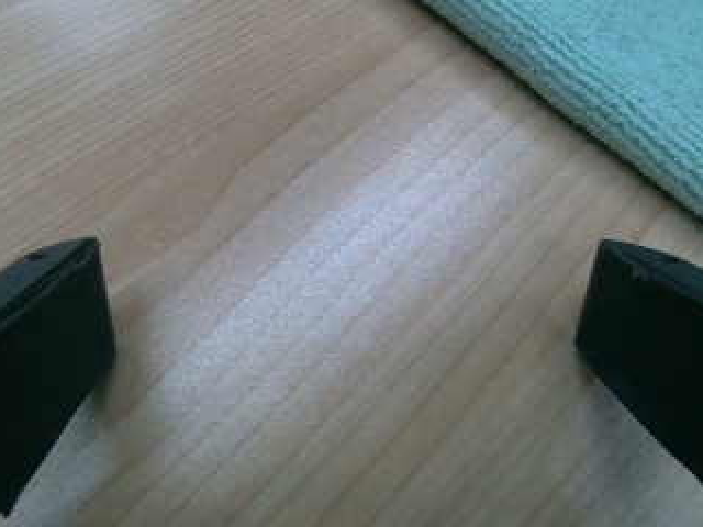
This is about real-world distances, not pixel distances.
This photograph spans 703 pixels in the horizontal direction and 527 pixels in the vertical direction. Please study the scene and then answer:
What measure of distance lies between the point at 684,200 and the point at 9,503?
14.0 centimetres

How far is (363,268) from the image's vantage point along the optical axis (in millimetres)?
103

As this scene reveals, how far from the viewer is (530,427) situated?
0.307 feet

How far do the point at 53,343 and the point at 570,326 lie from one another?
0.314 feet

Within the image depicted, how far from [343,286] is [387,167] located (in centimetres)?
3.2

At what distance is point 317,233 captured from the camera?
0.346ft

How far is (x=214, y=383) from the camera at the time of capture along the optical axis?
91mm

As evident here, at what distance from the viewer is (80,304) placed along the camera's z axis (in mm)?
72

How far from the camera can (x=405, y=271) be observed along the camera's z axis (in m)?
0.10

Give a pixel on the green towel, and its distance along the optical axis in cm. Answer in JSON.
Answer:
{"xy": [640, 99], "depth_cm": 11.8}

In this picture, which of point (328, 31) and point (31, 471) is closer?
point (31, 471)

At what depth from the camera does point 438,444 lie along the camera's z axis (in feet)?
0.30

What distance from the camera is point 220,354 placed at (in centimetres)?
9.3

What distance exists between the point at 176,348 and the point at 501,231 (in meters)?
0.07

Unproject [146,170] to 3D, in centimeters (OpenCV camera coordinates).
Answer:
(-4.8, -2.2, 10.8)

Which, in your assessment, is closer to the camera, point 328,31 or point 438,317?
point 438,317

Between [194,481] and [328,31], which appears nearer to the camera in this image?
[194,481]

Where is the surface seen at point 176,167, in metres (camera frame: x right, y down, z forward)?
(-0.041, -0.022, 0.109)
